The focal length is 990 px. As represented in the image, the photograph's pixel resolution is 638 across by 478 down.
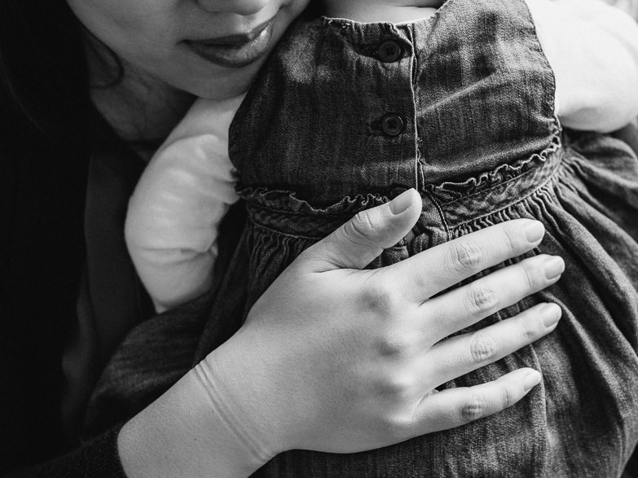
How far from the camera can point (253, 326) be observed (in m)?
0.76

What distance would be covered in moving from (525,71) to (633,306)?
8.1 inches

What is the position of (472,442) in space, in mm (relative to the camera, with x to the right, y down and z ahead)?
(115, 153, 743)

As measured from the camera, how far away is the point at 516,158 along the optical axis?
76cm

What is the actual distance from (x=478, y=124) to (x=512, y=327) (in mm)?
157

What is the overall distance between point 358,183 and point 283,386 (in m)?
0.16

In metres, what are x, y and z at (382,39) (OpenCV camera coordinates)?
(0.05, -0.15, 0.74)

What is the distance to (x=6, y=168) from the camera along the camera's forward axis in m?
0.86

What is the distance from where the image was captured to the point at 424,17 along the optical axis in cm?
77

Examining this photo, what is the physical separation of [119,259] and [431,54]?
336 mm

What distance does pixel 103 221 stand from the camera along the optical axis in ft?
2.89

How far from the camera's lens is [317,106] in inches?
29.5

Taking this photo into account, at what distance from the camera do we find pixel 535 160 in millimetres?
769

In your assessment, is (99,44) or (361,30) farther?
(99,44)

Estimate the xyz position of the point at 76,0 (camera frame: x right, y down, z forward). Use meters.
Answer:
(-0.18, -0.18, 0.75)

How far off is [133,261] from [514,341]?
1.09 ft

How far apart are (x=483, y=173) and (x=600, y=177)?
131 mm

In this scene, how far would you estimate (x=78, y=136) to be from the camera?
86 centimetres

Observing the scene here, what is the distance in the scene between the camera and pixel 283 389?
0.74 metres
